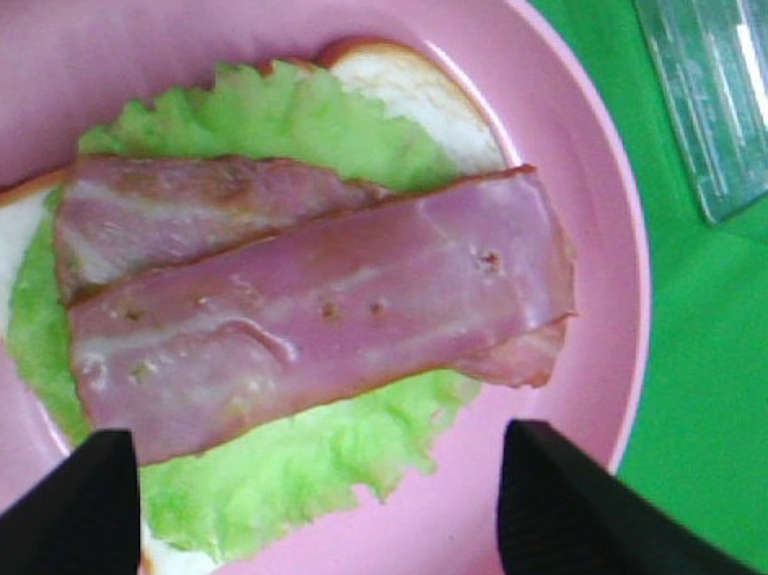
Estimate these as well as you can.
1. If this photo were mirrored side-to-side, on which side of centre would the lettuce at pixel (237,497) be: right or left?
right
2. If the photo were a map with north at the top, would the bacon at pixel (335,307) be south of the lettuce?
no
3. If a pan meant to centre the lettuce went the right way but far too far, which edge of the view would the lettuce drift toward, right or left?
right
